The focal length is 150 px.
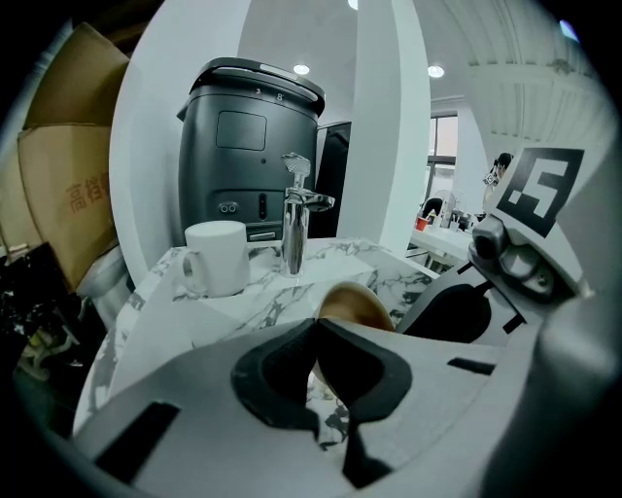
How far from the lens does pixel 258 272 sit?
0.258 m

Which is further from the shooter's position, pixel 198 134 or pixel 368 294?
pixel 198 134

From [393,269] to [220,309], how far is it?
1.101 ft

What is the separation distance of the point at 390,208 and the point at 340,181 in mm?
430

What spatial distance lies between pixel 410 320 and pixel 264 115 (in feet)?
2.062

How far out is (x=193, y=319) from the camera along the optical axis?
177 mm

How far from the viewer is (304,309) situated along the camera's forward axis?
269mm

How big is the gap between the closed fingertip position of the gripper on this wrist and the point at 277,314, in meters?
0.165

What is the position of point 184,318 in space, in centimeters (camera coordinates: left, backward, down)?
(19.6, -16.9, 10.7)

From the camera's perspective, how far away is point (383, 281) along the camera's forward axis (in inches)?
12.64

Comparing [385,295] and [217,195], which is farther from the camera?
[217,195]

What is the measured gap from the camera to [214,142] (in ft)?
1.108

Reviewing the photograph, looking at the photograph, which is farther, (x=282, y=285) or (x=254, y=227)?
(x=254, y=227)

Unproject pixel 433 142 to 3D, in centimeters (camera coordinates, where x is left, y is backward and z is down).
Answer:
(-430.3, -364.1, -377.0)

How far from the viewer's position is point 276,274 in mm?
262

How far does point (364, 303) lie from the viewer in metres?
0.170

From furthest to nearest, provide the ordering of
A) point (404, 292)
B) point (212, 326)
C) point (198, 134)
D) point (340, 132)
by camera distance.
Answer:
point (340, 132) > point (198, 134) > point (404, 292) > point (212, 326)

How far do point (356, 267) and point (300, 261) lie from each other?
0.442 ft

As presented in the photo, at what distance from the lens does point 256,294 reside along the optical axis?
0.690 feet

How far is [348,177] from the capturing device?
22.36 inches

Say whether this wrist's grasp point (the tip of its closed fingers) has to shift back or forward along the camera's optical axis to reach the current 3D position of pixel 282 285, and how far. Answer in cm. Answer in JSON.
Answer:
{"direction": "forward", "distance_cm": 12.6}

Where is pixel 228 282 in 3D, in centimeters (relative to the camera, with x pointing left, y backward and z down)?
(11.3, -18.0, 4.6)

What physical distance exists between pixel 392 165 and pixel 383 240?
0.243 meters

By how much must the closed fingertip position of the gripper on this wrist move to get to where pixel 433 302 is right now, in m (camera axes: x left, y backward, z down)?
(-0.099, 0.006, -0.006)

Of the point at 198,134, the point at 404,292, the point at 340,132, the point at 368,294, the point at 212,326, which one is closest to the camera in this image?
the point at 368,294

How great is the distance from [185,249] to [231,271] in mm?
65

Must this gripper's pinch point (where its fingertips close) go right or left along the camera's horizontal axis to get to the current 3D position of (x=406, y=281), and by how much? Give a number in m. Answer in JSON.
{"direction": "right", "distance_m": 0.184}
